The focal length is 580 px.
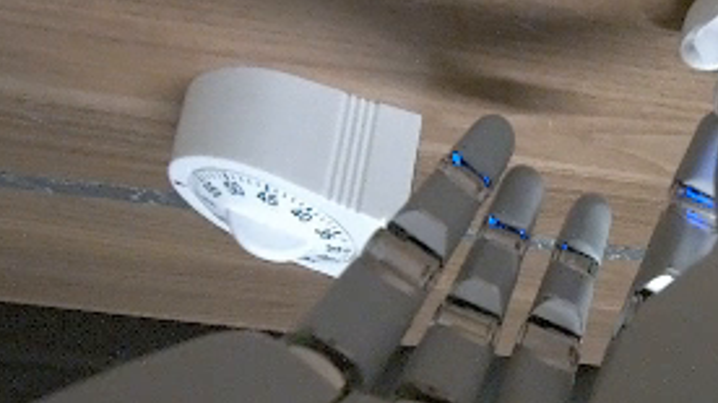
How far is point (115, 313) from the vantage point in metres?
0.620

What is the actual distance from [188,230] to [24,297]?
0.290 meters

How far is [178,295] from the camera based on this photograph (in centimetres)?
53.1

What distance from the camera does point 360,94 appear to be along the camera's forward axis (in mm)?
237

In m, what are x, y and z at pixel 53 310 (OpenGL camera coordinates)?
(-0.269, -0.104, -0.660)

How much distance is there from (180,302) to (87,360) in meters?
0.141

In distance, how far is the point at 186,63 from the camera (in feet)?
0.814

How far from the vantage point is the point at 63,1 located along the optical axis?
23.7 cm

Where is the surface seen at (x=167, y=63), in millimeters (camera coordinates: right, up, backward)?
(-61, 42, -251)

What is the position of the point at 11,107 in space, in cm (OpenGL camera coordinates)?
(-13.2, 3.0, -30.8)

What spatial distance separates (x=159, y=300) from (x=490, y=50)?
428 millimetres

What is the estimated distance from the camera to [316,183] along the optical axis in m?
0.224

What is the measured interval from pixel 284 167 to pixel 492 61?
0.080 m

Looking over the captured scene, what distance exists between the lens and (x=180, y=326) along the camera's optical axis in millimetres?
629

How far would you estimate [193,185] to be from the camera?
25.4 centimetres

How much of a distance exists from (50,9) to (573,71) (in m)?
0.170

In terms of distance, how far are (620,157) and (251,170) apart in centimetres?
14.0

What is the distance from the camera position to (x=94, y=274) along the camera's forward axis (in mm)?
520
